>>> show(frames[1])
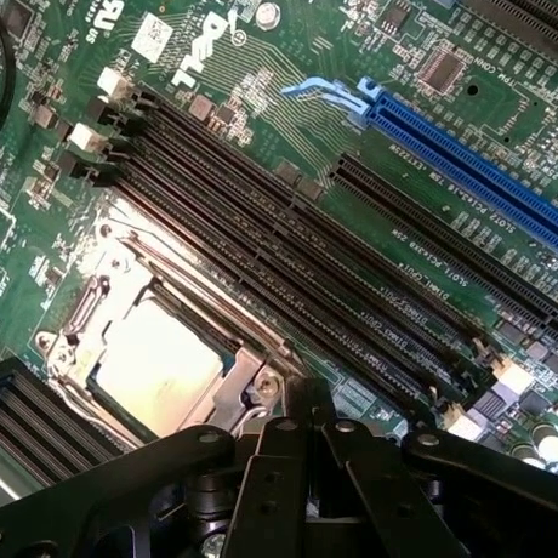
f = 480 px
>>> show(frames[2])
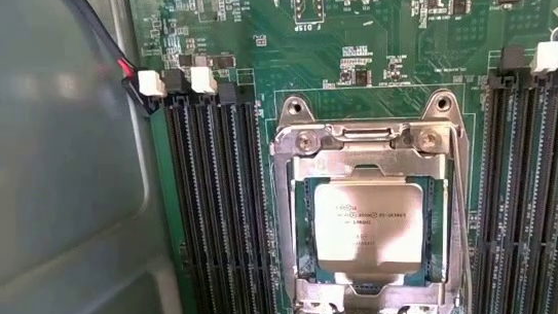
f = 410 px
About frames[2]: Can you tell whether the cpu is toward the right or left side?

right

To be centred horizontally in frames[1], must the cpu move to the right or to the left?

right

